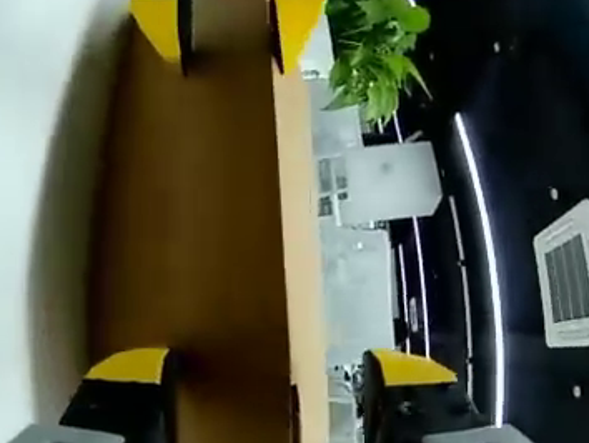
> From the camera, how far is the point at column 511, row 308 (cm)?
308.6cm
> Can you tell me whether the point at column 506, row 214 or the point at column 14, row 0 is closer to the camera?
The point at column 14, row 0
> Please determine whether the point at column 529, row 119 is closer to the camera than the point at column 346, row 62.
No
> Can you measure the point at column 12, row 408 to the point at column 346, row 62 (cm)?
69.2cm
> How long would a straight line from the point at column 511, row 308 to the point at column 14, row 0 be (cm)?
398.4cm
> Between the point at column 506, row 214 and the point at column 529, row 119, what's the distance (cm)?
103.4cm
